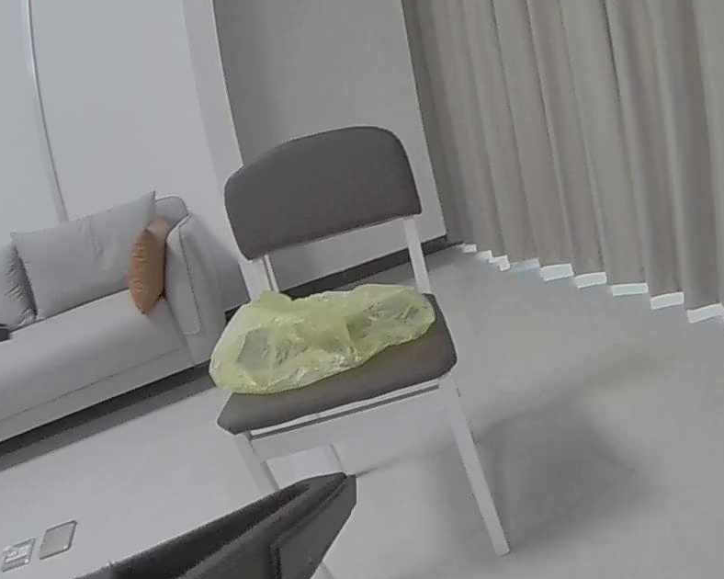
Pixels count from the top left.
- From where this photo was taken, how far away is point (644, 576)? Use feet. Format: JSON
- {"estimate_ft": 2.1}
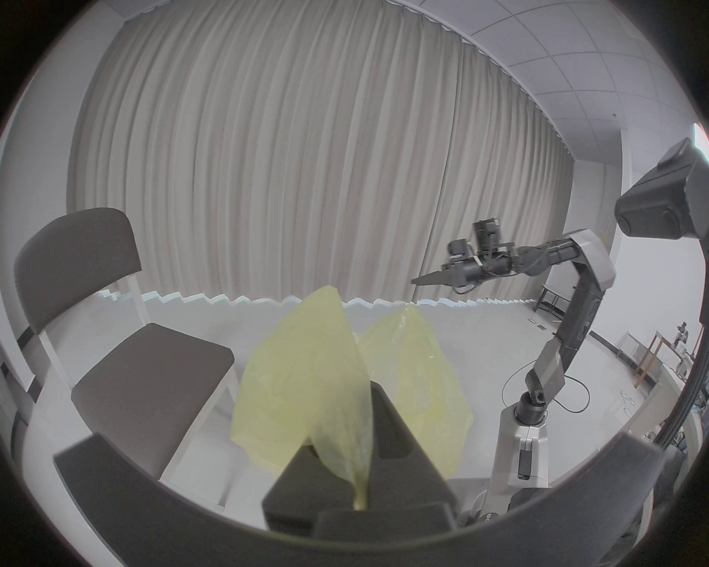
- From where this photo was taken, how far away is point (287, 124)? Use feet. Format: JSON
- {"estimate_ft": 3.3}
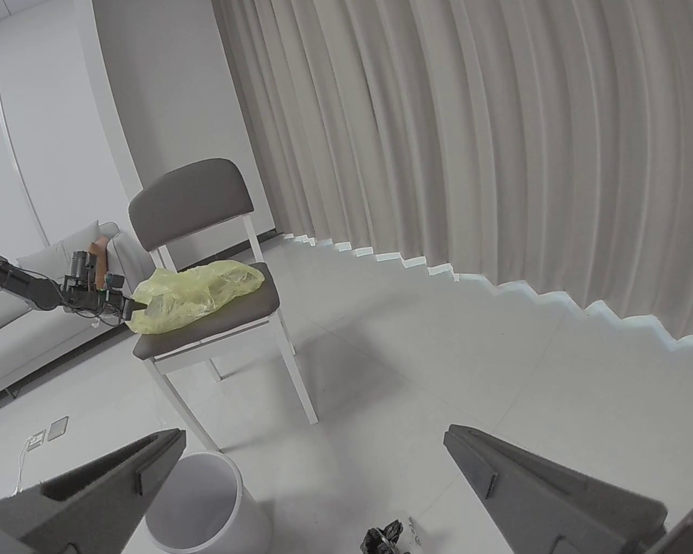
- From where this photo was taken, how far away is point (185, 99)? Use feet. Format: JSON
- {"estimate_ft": 6.7}
